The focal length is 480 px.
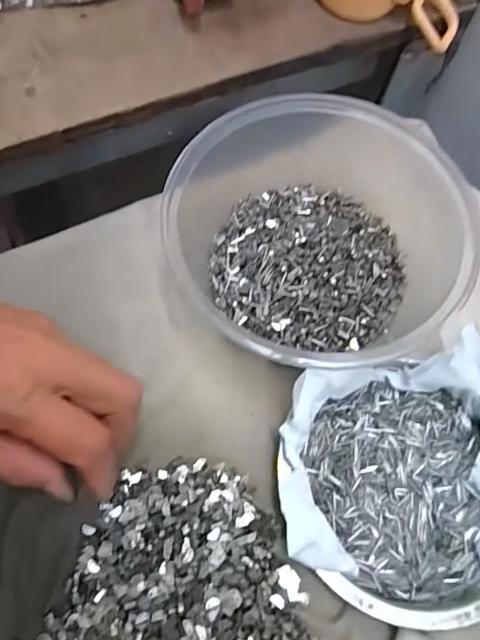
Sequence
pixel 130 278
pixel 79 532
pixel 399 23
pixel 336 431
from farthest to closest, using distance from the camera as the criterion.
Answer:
pixel 399 23
pixel 130 278
pixel 336 431
pixel 79 532

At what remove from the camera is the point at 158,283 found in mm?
281

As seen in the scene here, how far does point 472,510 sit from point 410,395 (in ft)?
0.20

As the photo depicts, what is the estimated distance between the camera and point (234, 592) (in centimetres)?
21.3

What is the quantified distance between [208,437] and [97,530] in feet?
0.22

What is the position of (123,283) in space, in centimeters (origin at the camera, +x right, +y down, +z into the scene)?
(-6.8, -2.1, 28.0)

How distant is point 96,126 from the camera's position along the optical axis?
0.969ft

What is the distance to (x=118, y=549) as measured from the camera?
8.88 inches

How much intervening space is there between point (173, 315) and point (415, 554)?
173 millimetres

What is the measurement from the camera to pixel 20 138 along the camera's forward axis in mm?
281

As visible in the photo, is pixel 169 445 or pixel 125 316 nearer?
pixel 169 445

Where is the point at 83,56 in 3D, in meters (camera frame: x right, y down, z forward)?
(-0.100, -0.169, 0.305)

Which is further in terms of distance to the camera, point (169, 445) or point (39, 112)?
point (39, 112)

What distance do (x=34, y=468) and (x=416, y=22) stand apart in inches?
13.77

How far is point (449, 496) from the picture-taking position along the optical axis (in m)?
0.24

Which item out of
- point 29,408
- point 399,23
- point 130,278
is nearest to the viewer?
point 29,408

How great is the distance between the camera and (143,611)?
213 mm

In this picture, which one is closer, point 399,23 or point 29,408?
point 29,408

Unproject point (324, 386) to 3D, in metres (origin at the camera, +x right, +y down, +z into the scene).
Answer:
(0.039, 0.031, 0.227)

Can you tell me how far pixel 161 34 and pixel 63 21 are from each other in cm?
6.5

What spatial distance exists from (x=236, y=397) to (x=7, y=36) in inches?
10.80

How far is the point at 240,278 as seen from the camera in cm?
26.6

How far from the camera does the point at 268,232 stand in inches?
10.38
